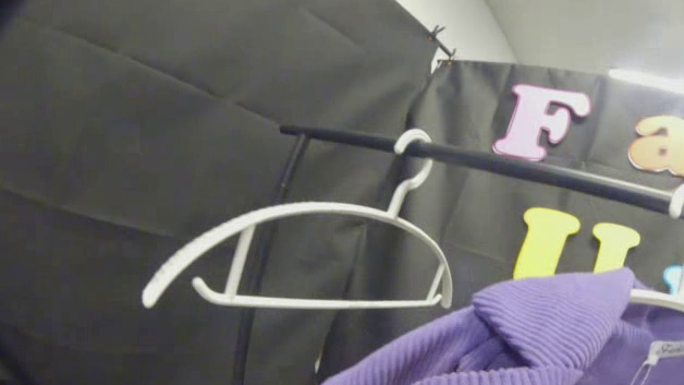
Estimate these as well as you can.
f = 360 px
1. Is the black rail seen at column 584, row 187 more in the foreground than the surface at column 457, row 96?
Yes.
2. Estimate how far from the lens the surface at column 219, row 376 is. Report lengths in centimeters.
About 85 cm.
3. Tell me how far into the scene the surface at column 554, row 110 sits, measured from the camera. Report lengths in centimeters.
It's about 91 cm away.
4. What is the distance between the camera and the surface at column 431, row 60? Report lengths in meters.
Its depth is about 1.30 m.
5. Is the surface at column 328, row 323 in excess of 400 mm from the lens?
Yes.
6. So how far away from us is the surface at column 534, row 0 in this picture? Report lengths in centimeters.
175 cm.
